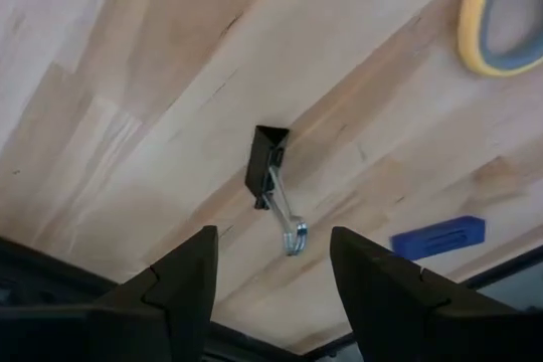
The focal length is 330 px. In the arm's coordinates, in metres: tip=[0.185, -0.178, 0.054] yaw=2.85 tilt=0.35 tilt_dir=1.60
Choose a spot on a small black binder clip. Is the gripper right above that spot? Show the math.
Small black binder clip: pixel (267, 176)
Where the gripper would land: (257, 162)
Offset right in the picture ≈ 0.005 m
Offset up in the picture ≈ -0.005 m
Picture right, in the arm's axes = (cos(yaw), sin(yaw)) = (cos(2.85), sin(2.85)) = (-0.958, 0.287)
Picture up, in the arm's axes = (-sin(yaw), cos(yaw)) = (-0.287, -0.958)
Move = offset right × picture right + offset up × picture up = 0.005 × (-0.958, 0.287) + (-0.005) × (-0.287, -0.958) = (-0.003, 0.006) m
Target = tip + move = (0.185, -0.178) + (-0.003, 0.006) = (0.182, -0.172) m
Distance to move = √((-0.003)² + 0.006²) = 0.007 m
Lined up (within 0.02 m)? 0.007 < 0.02, so yes
